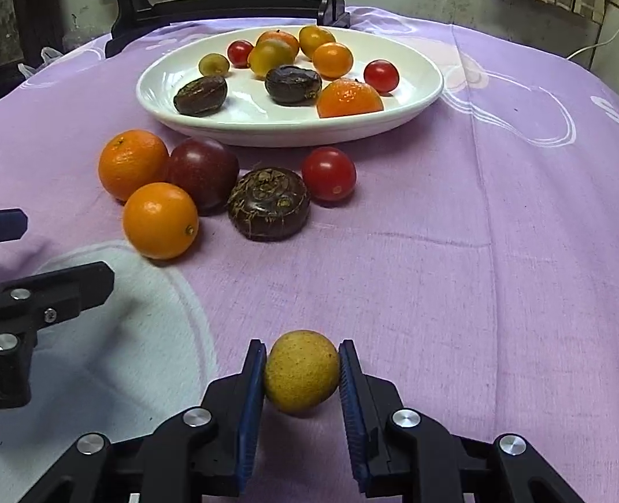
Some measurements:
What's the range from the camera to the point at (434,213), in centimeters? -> 19.2cm
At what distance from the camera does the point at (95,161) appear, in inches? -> 9.2in
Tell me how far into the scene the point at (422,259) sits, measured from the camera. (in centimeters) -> 17.1cm
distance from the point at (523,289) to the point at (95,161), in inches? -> 11.7in
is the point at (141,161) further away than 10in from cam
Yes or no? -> no
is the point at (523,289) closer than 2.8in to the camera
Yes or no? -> no
